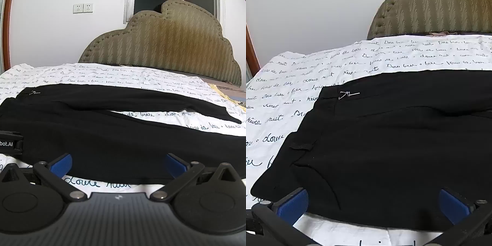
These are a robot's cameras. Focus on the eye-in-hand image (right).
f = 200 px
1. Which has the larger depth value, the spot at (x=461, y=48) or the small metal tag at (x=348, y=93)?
the spot at (x=461, y=48)
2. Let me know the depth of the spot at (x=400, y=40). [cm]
72.0 cm
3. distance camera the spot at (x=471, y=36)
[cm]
70.9 cm
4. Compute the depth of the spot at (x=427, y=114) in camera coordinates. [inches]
11.9 in
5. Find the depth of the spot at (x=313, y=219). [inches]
7.3 in
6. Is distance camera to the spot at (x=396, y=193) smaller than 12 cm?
no
